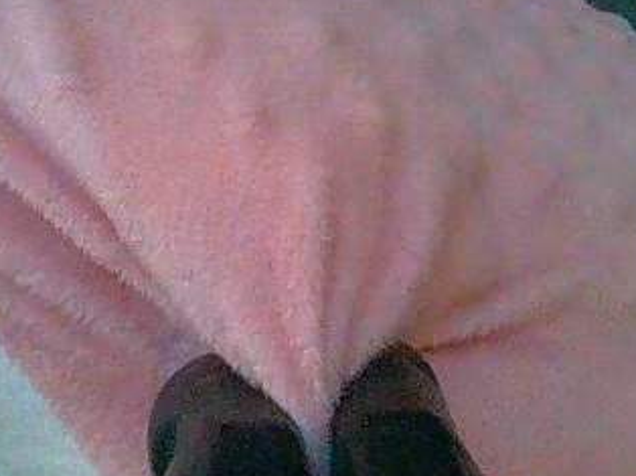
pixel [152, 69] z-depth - 10.7 cm
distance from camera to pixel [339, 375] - 8.2 cm
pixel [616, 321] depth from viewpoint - 14.1 cm
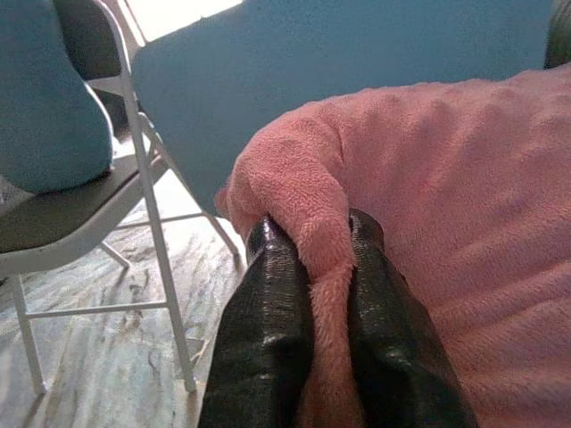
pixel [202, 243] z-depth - 113.0 cm
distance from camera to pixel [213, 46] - 31.1 cm
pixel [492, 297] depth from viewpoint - 8.0 cm
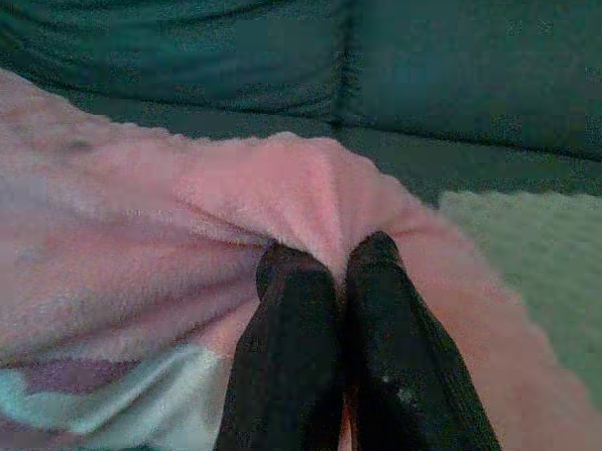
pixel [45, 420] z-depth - 9.2 cm
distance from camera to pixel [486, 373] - 9.6 cm
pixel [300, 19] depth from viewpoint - 51.4 cm
